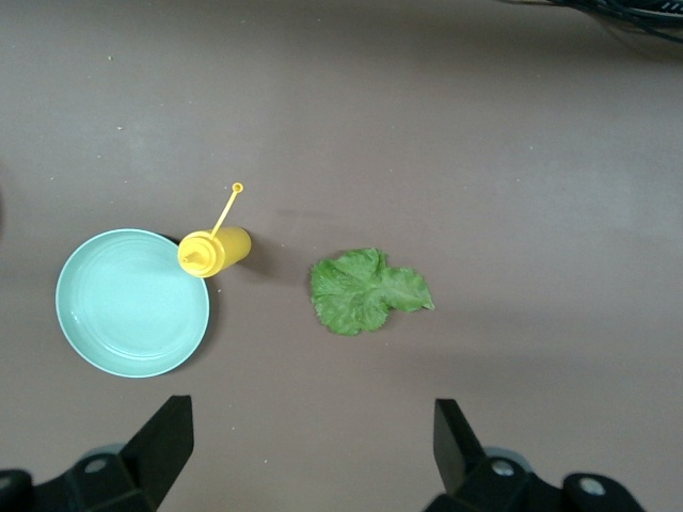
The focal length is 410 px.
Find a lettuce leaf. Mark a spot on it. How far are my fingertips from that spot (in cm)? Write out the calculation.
Where the fingertips would meet: at (316, 408), depth ≈ 16.4 cm
Lettuce leaf: at (368, 290), depth ≈ 55.6 cm
Ahead = object depth - fingertip depth = 55.6 - 16.4 = 39.2 cm
Right of the fingertips ≈ 4.4 cm
Down from the fingertips ≈ -1.5 cm
Total distance = √(ahead² + right² + down²) = √(39.2² + 4.4² + (-1.5)²) = 39.5 cm
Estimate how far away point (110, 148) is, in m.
0.54
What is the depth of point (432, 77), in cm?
53.5
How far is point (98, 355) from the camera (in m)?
0.55
